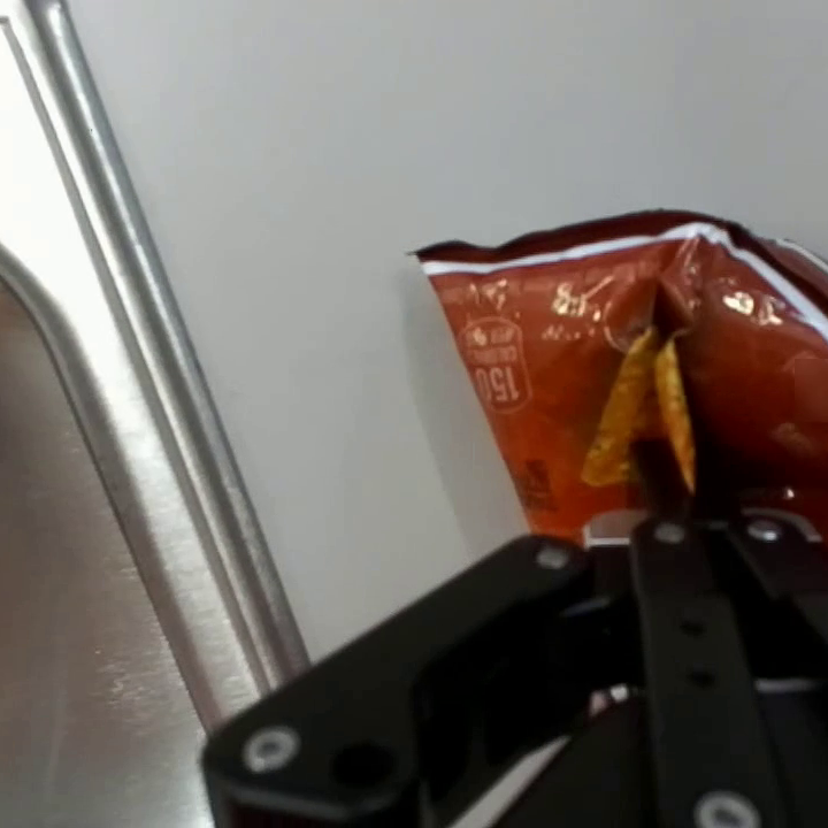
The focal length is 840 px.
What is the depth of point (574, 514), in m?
0.165
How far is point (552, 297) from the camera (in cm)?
15.1
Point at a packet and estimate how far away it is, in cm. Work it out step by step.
Position in the image: (665, 326)
Edges: (700, 214), (737, 487)
Span in the image = sqrt((737 - 700)**2 + (487 - 214)**2) = 275 px
True span ~ 4.9 cm
Depth = focal length * true span / span in the image = 840 * 4.9 / 275 = 15.0 cm
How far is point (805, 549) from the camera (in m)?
0.123
